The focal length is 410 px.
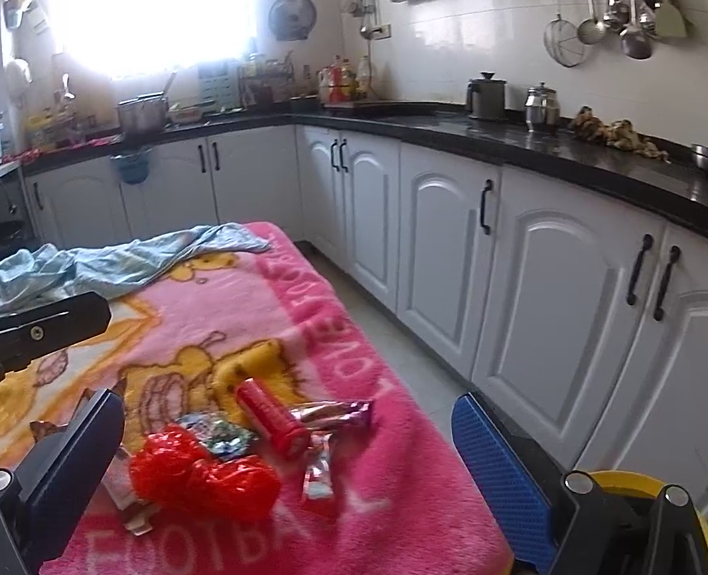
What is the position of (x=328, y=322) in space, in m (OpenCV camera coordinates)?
(-0.032, 0.044, 0.510)

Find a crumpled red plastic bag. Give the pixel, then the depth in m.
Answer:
(205, 475), 0.256 m

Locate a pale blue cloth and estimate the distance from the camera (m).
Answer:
(105, 272), 0.631 m

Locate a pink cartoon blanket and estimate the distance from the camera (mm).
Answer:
(265,550), 248 mm

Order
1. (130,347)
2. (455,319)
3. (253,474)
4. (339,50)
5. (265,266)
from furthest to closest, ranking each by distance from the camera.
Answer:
(339,50)
(455,319)
(265,266)
(130,347)
(253,474)

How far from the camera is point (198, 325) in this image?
1.691ft

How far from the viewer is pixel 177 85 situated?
188.6 centimetres

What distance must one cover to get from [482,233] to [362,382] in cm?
63.7

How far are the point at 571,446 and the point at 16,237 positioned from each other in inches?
74.32

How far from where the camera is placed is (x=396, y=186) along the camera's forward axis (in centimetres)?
121.5

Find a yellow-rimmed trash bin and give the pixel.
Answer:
(703,524)

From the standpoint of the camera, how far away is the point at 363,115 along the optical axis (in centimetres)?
137.8

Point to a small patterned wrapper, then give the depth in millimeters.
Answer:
(221,435), 340 millimeters

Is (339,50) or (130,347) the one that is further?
(339,50)

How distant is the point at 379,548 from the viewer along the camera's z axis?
251 mm

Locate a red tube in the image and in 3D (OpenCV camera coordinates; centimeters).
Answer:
[271,415], at (-7.0, 11.3, 34.0)

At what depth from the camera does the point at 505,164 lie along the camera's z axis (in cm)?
80.5

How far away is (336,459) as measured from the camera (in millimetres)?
330

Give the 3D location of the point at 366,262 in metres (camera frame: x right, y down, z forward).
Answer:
(0.048, -0.094, 1.534)

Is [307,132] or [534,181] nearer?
[534,181]

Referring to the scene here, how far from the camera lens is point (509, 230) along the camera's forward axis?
2.789 feet

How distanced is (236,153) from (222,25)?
0.92 m

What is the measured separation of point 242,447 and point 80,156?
1.65 m
